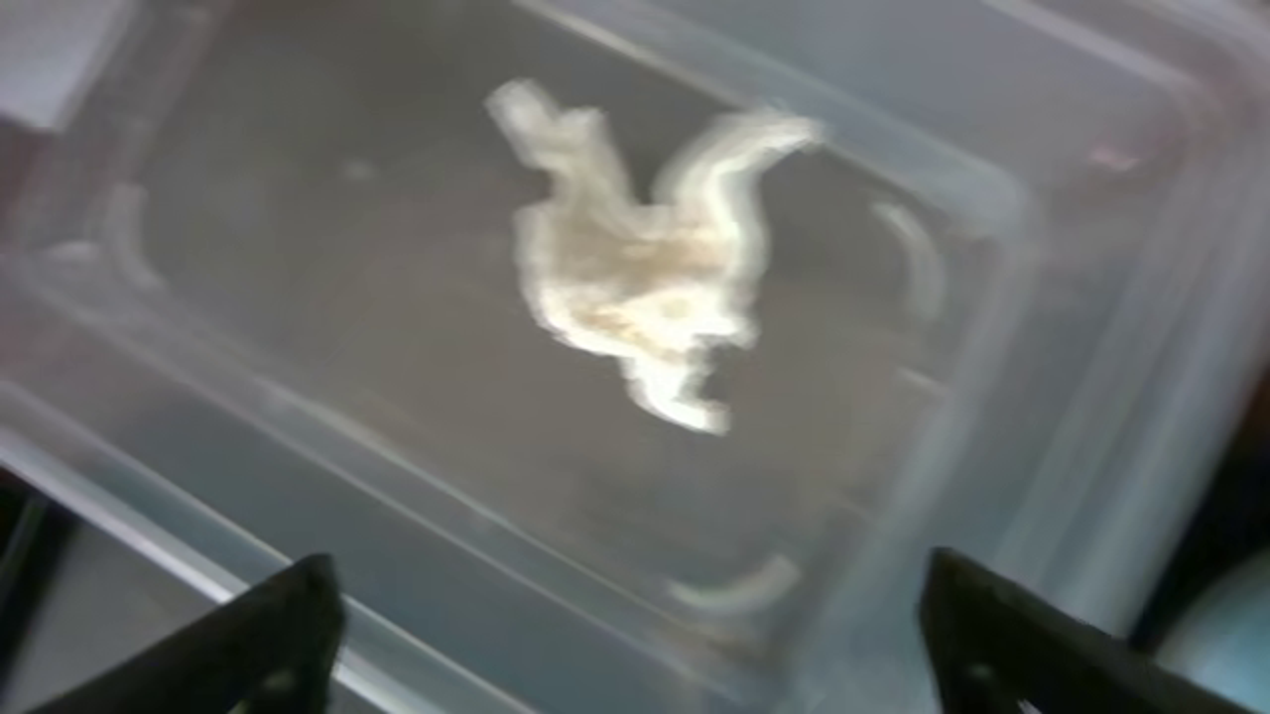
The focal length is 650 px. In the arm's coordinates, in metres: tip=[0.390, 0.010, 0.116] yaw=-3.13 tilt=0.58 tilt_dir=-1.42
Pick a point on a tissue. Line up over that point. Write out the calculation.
Tissue: pixel (634, 278)
Where the gripper would land: (665, 501)
Error right in the image ≈ -0.010 m
Error up in the image ≈ 0.074 m
Image right, in the arm's axes = (cos(yaw), sin(yaw)) = (cos(-3.13), sin(-3.13)) = (-1.000, -0.012)
Image up, in the arm's axes = (-sin(yaw), cos(yaw)) = (0.012, -1.000)
Move = error right × image right + error up × image up = -0.010 × (-1.000, -0.012) + 0.074 × (0.012, -1.000) = (0.011, -0.074) m
Target = tip + move = (0.390, 0.010) + (0.011, -0.074) = (0.401, -0.064) m
Length of the move = √(0.011² + (-0.074)²) = 0.075 m
Already lined up (within 0.02 m)? 0.075 ≥ 0.02, so no
